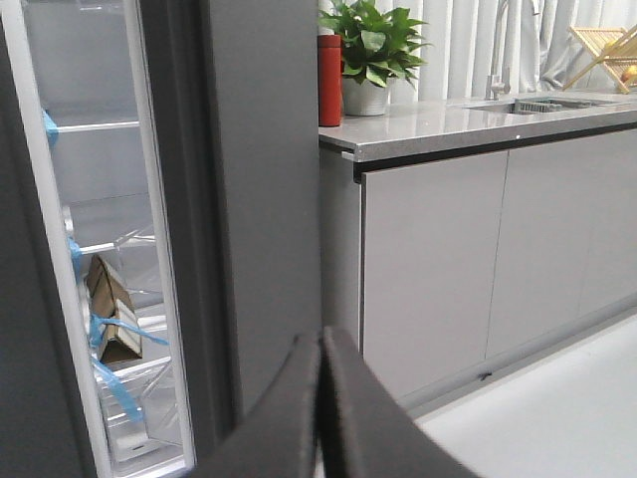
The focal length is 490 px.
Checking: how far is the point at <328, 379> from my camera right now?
0.09m
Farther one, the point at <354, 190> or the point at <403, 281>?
the point at <403, 281>
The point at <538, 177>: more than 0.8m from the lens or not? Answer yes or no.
yes
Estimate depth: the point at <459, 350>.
1.50m
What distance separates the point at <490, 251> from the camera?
1.47m
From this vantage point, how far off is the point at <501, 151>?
1.38m
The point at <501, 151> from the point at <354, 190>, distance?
0.51m
